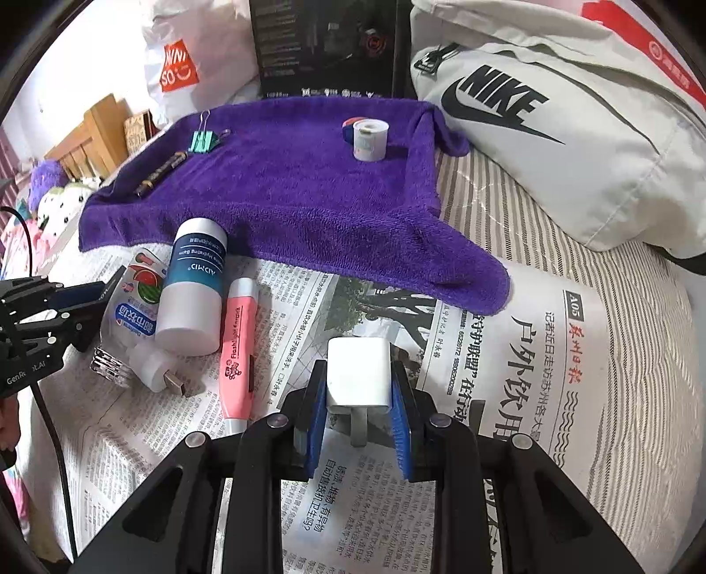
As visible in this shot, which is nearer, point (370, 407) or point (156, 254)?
point (370, 407)

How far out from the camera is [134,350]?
0.108m

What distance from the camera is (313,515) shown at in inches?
3.50

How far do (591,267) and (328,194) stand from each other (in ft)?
0.730

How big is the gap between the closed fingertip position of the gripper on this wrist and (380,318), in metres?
0.032

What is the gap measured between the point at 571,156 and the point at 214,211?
25.5 centimetres

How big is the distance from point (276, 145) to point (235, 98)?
210mm

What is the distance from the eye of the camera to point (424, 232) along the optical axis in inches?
4.72

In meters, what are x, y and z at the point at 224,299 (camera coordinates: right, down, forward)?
(-0.079, -0.001, 0.146)

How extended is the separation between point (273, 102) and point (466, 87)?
217mm

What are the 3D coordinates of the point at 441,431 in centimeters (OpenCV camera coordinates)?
(2.5, 3.9, 7.2)

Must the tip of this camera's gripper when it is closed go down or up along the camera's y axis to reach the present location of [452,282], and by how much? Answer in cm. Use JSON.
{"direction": "up", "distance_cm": 4.6}

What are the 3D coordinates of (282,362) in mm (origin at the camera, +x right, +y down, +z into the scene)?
(-38, 31, 130)

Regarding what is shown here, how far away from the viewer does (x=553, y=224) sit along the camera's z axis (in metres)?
0.187

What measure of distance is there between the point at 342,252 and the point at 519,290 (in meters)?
0.107

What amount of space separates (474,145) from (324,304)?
23.8cm

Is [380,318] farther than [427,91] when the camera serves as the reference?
No

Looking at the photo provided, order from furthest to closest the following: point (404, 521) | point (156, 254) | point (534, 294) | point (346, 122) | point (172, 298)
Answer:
1. point (346, 122)
2. point (156, 254)
3. point (534, 294)
4. point (172, 298)
5. point (404, 521)

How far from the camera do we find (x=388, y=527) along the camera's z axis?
85 millimetres

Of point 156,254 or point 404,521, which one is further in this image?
point 156,254

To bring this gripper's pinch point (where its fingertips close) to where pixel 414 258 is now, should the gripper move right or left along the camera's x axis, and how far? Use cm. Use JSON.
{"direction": "right", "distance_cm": 2.7}

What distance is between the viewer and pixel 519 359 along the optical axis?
0.404 ft

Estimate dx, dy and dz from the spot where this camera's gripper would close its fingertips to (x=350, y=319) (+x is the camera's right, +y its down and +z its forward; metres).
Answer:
(-0.006, -0.027, 0.013)

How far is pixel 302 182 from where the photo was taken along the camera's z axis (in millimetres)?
199

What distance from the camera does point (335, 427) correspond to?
0.113 meters

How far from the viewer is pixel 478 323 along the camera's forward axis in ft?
0.449

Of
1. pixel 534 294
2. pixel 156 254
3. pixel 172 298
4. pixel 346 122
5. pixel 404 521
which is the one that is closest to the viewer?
pixel 404 521
